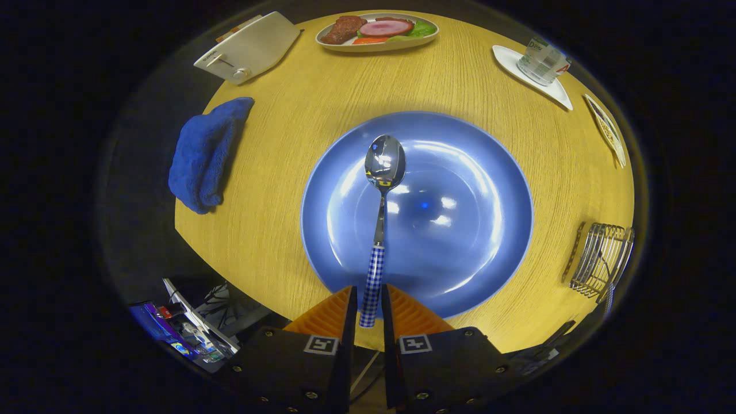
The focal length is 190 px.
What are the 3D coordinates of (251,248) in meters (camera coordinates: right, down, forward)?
(-0.166, 0.054, 0.217)

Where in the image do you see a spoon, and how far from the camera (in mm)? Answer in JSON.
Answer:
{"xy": [382, 189], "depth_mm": 165}

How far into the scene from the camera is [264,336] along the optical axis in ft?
0.195

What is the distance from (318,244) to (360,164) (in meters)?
0.092

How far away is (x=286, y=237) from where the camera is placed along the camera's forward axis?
0.202 meters

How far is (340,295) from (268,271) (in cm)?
14.3

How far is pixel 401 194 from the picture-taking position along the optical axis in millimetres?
167

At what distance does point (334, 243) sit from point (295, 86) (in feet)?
0.851

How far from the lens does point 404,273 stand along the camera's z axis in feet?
0.543

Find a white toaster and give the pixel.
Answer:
(250, 48)

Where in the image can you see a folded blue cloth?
(203, 155)

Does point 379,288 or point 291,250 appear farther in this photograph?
point 291,250

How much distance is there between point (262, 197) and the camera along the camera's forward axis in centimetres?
20.9

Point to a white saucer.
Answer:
(555, 93)

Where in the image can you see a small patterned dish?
(607,129)

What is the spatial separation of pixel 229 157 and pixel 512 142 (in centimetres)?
36.4

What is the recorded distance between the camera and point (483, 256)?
0.493 feet

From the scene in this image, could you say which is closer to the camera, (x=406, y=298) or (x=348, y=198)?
(x=406, y=298)

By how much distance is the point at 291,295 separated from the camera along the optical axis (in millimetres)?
204

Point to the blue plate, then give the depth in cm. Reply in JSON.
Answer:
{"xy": [477, 189], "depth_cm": 15.2}

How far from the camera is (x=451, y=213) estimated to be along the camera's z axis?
0.520 feet

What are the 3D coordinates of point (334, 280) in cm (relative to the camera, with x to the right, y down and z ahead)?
(-3.4, 6.9, 16.0)
